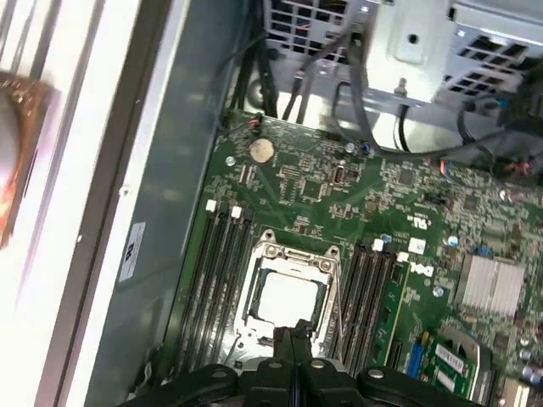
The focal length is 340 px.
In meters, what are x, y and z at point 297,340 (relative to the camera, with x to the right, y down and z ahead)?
(0.011, 0.055, 0.139)

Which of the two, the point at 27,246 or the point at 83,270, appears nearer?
the point at 83,270

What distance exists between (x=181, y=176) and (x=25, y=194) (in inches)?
7.23

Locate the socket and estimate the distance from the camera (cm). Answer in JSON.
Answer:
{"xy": [294, 253], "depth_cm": 27.6}

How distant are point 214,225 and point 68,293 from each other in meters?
0.156

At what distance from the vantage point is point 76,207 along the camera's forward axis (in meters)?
0.306

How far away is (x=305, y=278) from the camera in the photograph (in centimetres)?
27.6

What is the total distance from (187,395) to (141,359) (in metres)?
0.181

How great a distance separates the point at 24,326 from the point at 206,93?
0.266m

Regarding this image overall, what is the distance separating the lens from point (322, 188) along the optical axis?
11.17 inches

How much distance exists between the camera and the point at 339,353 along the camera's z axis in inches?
10.87

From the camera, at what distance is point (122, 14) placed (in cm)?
30.6

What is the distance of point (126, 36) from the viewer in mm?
307

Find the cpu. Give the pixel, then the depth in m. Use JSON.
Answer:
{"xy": [284, 300], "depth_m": 0.273}

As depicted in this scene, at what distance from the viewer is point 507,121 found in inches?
9.07

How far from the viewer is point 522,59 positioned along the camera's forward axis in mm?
222

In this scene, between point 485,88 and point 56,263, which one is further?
point 56,263

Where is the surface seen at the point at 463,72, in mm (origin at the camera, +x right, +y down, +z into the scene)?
(150, -105, 257)

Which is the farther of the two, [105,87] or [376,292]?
[105,87]
